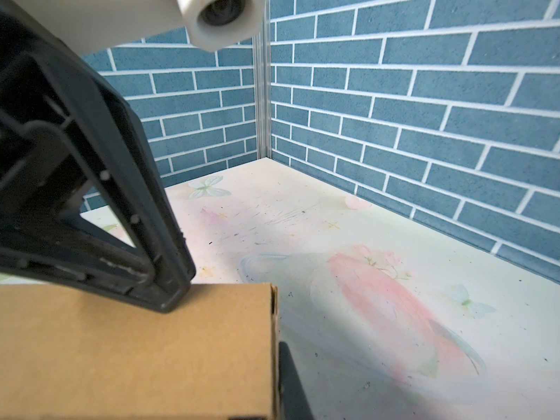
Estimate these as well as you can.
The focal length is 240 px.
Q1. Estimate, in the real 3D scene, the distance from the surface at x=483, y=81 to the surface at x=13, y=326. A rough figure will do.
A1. 0.50 m

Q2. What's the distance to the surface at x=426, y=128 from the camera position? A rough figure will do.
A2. 0.41 m

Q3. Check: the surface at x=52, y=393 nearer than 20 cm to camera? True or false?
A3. True

